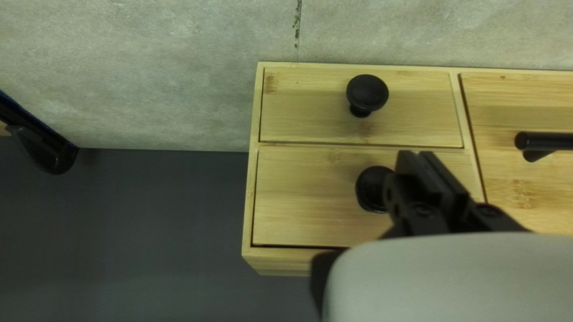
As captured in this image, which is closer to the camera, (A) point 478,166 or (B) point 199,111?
(A) point 478,166

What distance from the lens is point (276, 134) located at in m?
0.236

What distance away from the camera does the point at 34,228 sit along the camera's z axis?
1.457ft

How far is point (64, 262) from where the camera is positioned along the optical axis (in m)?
0.435

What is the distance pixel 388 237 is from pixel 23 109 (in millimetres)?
433

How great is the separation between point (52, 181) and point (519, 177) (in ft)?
1.825

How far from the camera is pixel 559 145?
0.210 m

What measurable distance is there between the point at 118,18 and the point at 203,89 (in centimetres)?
9.7

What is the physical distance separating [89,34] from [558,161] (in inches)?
14.62

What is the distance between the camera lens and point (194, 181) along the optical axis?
46.8cm

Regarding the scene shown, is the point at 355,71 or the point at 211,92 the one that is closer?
the point at 355,71

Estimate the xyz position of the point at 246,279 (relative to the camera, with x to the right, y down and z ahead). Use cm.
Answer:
(-5.6, 16.3, 44.2)

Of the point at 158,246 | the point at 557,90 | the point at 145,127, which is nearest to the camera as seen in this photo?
the point at 557,90

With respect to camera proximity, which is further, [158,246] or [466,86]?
[158,246]

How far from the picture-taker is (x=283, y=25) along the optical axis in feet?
0.783

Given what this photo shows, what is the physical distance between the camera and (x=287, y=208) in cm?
21.6

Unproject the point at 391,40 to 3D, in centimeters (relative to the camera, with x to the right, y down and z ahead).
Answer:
(8.2, -9.5, 25.0)

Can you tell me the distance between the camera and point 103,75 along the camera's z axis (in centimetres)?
30.1

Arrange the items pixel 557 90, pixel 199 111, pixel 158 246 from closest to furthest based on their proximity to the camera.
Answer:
pixel 557 90
pixel 199 111
pixel 158 246

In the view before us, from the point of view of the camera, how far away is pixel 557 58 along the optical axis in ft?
0.860

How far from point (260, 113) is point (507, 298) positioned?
200mm

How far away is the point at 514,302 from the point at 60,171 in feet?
1.654

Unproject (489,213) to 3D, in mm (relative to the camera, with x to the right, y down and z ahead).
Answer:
(71, 18, 113)
